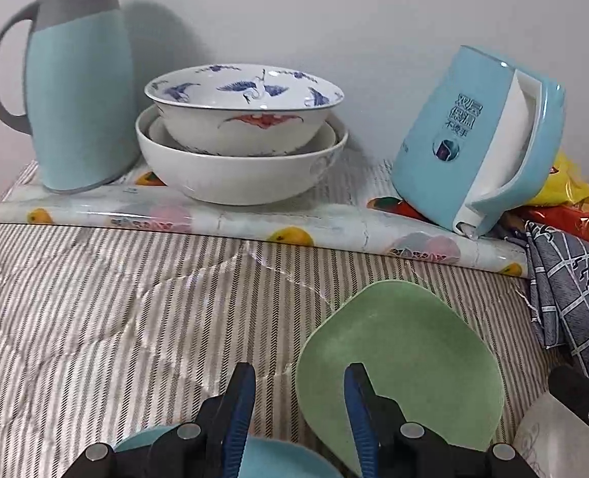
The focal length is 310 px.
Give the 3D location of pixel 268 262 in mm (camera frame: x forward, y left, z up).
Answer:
(254, 21, -19)

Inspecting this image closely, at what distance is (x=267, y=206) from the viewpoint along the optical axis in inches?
11.04

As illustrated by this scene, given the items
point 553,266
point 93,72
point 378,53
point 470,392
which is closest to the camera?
point 470,392

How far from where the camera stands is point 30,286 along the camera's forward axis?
0.198 metres

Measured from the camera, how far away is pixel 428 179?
306 millimetres

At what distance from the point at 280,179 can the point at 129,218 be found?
5.22 inches

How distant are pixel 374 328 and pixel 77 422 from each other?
22.5 centimetres

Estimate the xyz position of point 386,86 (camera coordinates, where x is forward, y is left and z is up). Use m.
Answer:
(0.358, -0.115, 0.201)

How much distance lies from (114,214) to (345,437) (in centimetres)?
25.0

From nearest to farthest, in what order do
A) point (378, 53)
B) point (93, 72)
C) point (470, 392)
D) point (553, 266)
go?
point (470, 392), point (93, 72), point (553, 266), point (378, 53)

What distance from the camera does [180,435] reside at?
6.8 cm

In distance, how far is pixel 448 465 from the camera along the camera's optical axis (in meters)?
0.054

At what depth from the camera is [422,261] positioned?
282mm

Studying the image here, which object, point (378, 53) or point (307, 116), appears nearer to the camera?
point (307, 116)

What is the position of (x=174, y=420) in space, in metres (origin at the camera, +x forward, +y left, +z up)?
(0.158, 0.075, -0.108)

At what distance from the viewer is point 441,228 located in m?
0.315

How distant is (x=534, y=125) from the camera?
0.192 m

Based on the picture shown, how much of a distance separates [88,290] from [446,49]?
46.5 cm

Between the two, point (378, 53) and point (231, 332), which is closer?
point (231, 332)

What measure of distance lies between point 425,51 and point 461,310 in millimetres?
313

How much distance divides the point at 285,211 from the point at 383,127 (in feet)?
0.708

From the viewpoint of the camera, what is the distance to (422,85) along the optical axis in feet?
1.154
